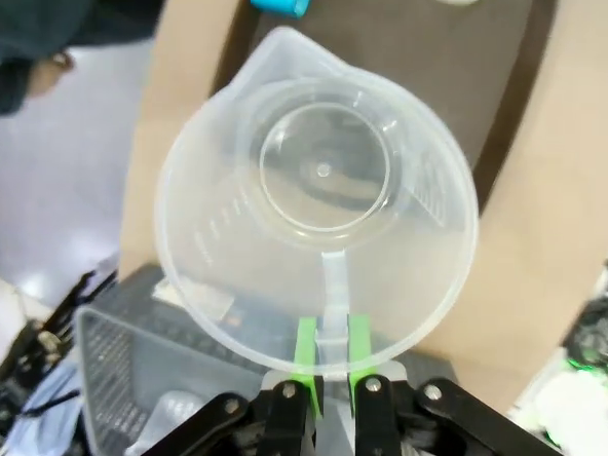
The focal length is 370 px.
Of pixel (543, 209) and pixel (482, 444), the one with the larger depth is pixel (543, 209).
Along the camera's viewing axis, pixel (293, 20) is 0.321 meters out.
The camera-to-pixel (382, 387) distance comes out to 0.098 meters.
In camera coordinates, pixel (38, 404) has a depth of 1.290 meters.
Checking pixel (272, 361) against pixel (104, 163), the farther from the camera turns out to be pixel (104, 163).
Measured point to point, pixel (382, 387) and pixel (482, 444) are 0.033 meters apart.
